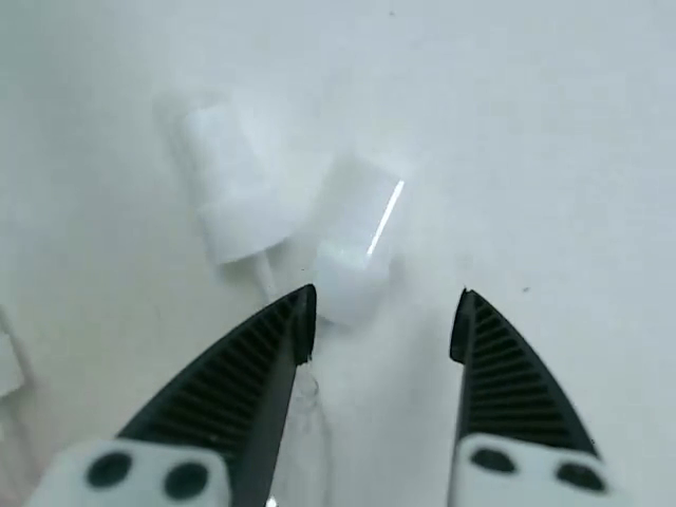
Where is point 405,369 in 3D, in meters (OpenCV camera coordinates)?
(0.018, 0.040, 0.165)

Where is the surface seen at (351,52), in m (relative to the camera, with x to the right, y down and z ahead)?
(0.000, -0.061, 0.143)

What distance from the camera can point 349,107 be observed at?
14.6cm

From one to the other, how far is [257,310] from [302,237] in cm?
3.1

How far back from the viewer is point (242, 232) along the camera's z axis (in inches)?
6.04

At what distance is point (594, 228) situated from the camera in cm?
15.1

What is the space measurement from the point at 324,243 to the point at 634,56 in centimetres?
10.8

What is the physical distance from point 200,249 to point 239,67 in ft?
0.20

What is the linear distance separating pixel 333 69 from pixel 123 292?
10.3 cm

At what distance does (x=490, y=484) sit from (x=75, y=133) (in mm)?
155

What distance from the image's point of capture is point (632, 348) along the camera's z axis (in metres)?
0.16

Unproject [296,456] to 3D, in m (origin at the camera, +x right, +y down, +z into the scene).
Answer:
(-0.020, 0.074, 0.175)

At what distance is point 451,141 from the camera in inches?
5.79

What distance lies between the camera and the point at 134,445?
7.7 cm

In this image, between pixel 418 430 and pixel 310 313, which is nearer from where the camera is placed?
pixel 310 313

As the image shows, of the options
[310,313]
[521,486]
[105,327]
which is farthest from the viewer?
[105,327]

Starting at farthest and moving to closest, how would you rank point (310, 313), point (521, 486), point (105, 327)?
point (105, 327), point (310, 313), point (521, 486)

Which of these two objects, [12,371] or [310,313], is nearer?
[310,313]

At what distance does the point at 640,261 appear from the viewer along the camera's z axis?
6.01 inches

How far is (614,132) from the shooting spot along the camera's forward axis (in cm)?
14.5

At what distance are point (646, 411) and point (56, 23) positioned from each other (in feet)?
0.76

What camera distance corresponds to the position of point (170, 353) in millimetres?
169

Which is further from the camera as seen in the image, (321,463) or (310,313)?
(321,463)
